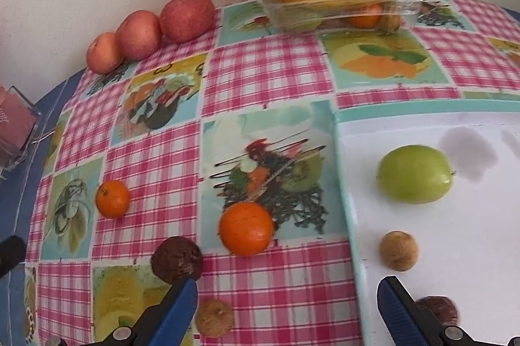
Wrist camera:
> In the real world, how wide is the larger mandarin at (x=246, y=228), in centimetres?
3.6 cm
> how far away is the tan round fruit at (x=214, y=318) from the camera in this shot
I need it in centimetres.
14.9 cm
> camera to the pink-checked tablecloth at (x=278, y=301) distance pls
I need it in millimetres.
169 mm
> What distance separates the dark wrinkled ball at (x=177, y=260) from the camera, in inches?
6.3 in
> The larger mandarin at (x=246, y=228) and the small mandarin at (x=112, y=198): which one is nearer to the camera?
the larger mandarin
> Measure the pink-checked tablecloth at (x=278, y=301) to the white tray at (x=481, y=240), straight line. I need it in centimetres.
15.2 cm
